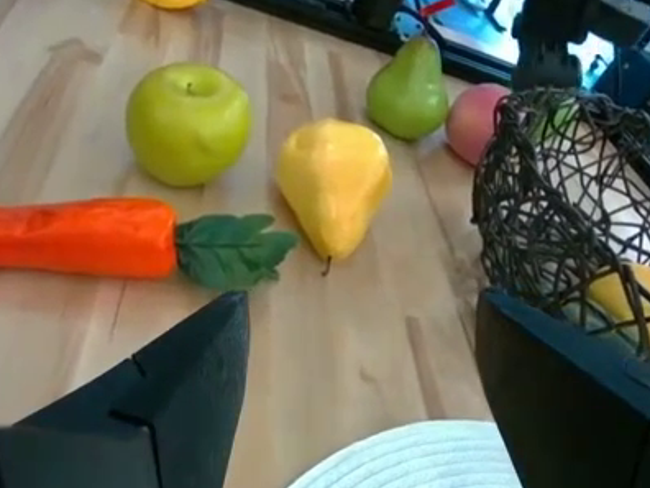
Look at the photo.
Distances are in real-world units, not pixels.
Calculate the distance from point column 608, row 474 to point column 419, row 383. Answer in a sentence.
The distance is about 0.24 m.
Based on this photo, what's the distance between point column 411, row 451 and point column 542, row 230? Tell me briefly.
Roughly 0.14 m in a straight line.
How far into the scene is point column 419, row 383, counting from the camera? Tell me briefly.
Close to 0.30 m.
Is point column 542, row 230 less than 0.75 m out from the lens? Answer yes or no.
yes
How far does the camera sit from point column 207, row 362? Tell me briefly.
Maybe 0.08 m.
